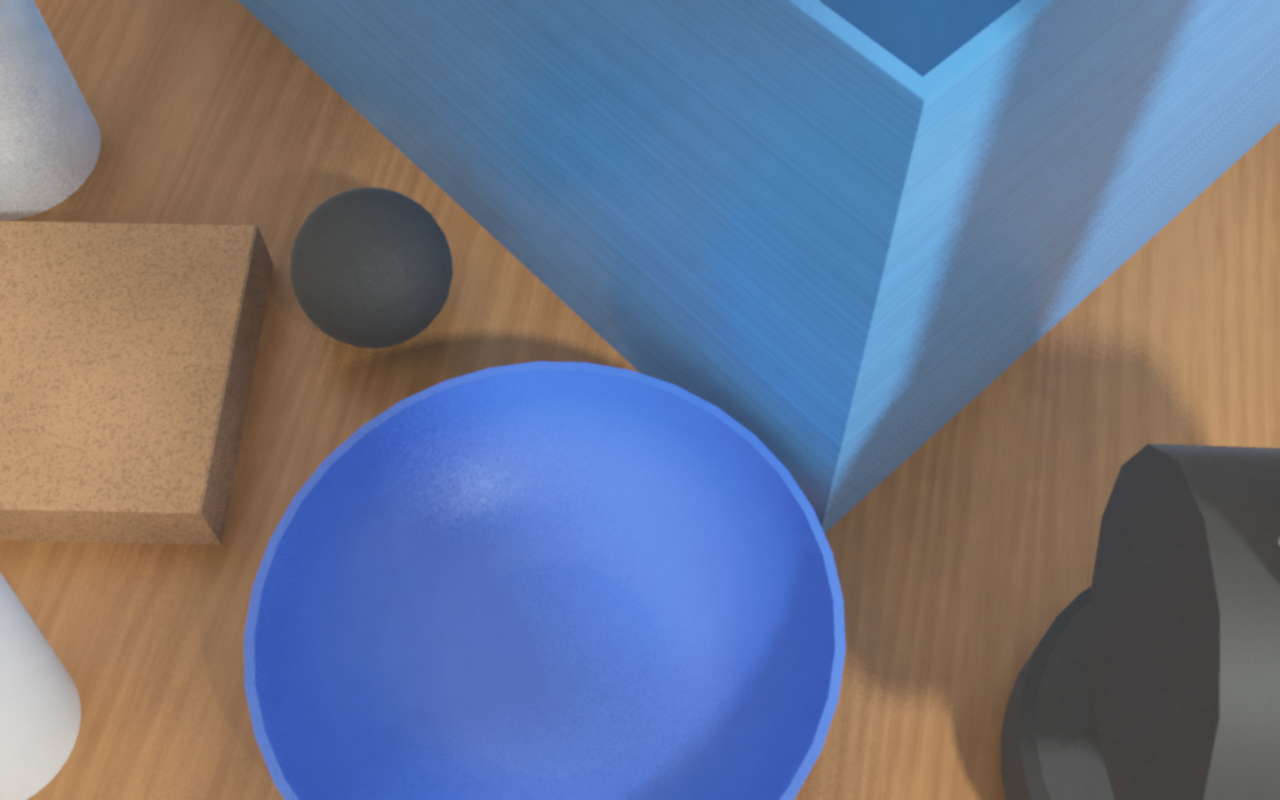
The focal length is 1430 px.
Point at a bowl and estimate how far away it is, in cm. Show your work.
Location: (546, 602)
Edge pixels: (255, 581), (838, 581)
Apparent size = 838 − 255 = 583 px
Real size ≈ 17.4 cm
Depth = focal length × real size / apparent size = 1430 × 17.4 / 583 = 42.7 cm
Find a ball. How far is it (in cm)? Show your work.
Location: (371, 267)
Edge pixels: (298, 231), (443, 304)
Apparent size = √((443 − 298)² + (304 − 231)²) = 162 px
Real size ≈ 5.5 cm
Depth = focal length × real size / apparent size = 1430 × 5.5 / 162 = 48.5 cm
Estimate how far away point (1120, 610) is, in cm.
36.3
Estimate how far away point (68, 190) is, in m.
0.558
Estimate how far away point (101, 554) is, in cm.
48.5
